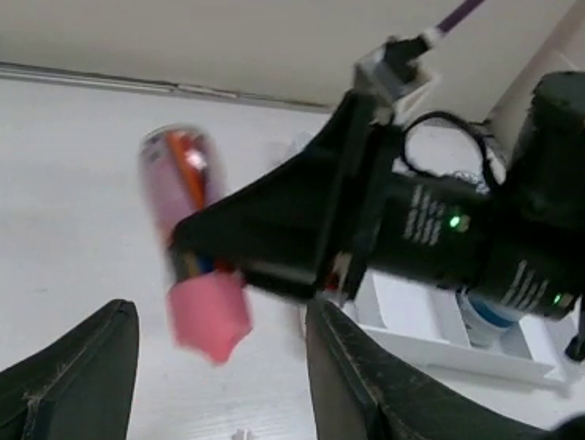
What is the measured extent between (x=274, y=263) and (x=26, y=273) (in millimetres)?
272

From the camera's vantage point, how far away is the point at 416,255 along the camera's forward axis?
0.326 metres

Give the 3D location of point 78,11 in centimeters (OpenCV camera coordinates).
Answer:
(-23.0, -22.3, 65.4)

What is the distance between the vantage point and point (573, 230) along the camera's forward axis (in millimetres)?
309

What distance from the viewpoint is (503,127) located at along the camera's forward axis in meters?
1.063

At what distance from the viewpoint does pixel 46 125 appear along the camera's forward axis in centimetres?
61.6

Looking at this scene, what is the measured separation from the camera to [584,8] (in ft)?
3.088

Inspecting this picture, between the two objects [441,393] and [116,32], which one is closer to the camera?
[441,393]

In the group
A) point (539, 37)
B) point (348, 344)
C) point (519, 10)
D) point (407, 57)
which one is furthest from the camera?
point (539, 37)

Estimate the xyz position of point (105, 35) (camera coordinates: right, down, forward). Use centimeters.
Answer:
(-21.1, -20.7, 68.8)

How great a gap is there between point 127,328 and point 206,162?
0.229m

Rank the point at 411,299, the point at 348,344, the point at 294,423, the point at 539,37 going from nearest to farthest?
the point at 348,344 → the point at 294,423 → the point at 411,299 → the point at 539,37

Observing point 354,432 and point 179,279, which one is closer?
point 354,432

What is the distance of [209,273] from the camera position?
1.078ft

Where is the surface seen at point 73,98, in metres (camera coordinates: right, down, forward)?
(-0.239, -0.132, 0.661)

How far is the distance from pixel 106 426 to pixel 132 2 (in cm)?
63.8

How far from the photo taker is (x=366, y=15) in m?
0.808

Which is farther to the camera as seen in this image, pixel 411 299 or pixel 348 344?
pixel 411 299

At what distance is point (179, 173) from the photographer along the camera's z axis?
349 millimetres

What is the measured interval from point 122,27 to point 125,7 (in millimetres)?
25

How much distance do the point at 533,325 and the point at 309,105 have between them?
0.406 meters

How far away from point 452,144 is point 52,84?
1.906ft

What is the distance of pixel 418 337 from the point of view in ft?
1.887
